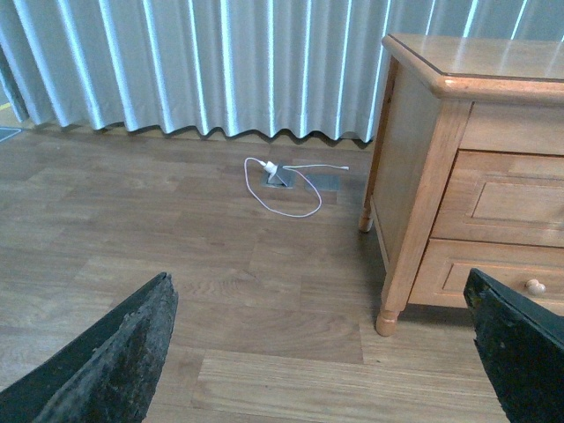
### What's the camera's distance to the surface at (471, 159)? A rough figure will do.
46 cm

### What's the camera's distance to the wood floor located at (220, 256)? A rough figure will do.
92 cm

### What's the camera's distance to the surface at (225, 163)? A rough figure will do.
136 cm

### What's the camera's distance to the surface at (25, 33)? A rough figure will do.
133 cm

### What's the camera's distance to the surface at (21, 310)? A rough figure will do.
75 cm

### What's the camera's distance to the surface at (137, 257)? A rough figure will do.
90 cm

